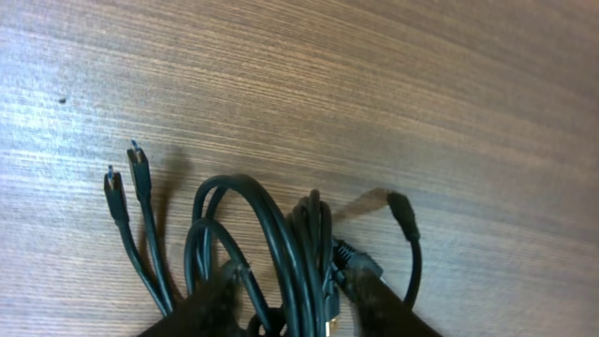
**Is the black plug located at x=113, y=183 left or right of the robot hand?
A) left B) right**
A

**What's the approach-axis offset to the black plug located at x=113, y=183 from the fingertips?
A) 1.9 inches B) 3.1 inches C) 1.2 inches**
B

